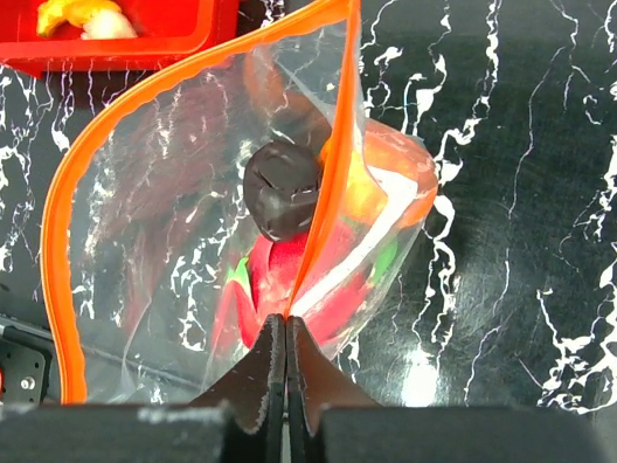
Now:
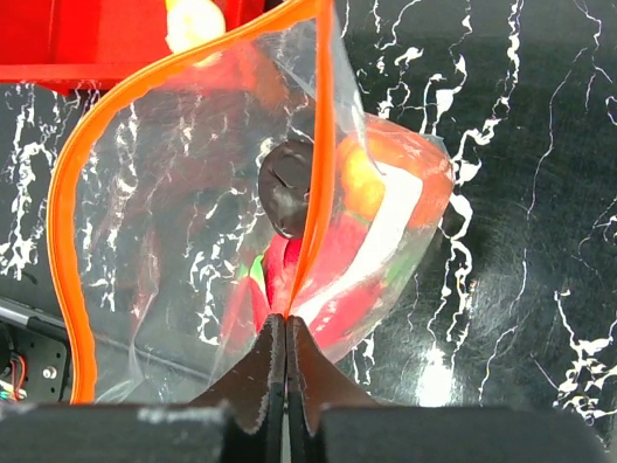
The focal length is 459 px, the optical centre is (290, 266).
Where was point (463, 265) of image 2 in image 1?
[446, 266]
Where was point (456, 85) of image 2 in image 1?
[436, 85]
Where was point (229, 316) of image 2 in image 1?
[214, 321]
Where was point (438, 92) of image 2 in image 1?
[419, 92]
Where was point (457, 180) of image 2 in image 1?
[439, 180]
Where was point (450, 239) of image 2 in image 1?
[433, 239]
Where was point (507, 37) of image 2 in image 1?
[486, 37]
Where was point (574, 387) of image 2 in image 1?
[558, 385]
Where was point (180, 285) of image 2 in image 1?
[161, 291]
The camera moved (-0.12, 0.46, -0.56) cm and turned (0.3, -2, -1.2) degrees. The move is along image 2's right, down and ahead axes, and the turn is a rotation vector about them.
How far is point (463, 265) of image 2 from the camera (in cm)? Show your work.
Same point in image 1: (446, 266)
Lens distortion: small
Corrected for the turn = (446, 266) rotated by (-0.3, 2, 1.2) degrees = (464, 272)
Parallax in y = 272 - 265 = 7 px, too small to triangulate
Depth ~ 36.7 cm
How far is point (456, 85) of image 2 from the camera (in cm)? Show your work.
Same point in image 1: (436, 85)
Lens distortion: small
Corrected for the turn = (436, 85) rotated by (-0.3, 2, 1.2) degrees = (457, 89)
Parallax in y = 89 - 85 = 4 px, too small to triangulate
Depth ~ 36.7 cm
